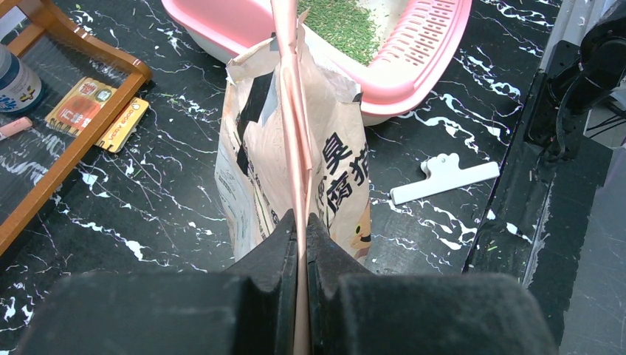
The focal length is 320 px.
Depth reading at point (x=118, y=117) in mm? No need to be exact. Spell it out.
four hundred eight millimetres
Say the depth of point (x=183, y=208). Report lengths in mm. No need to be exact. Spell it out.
three hundred eighty-four millimetres
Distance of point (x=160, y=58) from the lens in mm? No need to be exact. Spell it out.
four hundred fifty-five millimetres
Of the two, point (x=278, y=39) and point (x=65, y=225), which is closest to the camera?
point (x=278, y=39)
